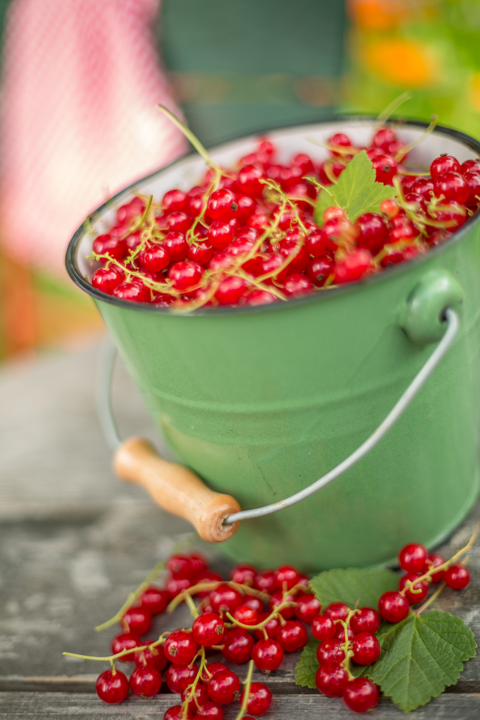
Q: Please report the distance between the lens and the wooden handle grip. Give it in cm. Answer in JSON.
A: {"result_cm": 28.0}
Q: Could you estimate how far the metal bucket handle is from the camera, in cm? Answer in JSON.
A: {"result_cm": 26.9}
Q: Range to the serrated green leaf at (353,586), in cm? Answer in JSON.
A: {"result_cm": 27.1}
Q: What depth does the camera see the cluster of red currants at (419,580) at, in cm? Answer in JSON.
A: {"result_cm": 26.4}
